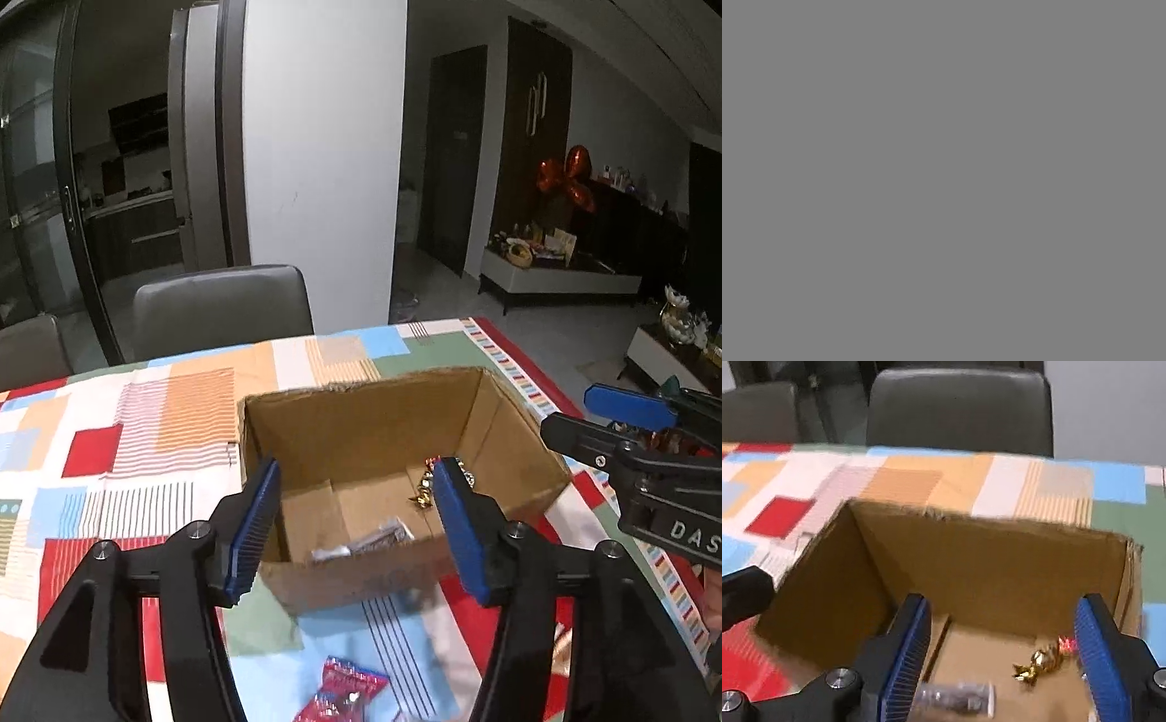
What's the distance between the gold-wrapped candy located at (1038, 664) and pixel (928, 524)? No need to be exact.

15 centimetres.

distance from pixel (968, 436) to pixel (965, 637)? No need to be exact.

42 centimetres.

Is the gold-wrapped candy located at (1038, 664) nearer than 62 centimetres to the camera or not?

Yes.

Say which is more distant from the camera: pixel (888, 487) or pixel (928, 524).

Pixel (888, 487).

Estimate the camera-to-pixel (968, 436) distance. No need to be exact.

69 centimetres.

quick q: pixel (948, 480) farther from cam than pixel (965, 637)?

Yes.

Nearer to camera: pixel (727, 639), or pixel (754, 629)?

Pixel (754, 629).

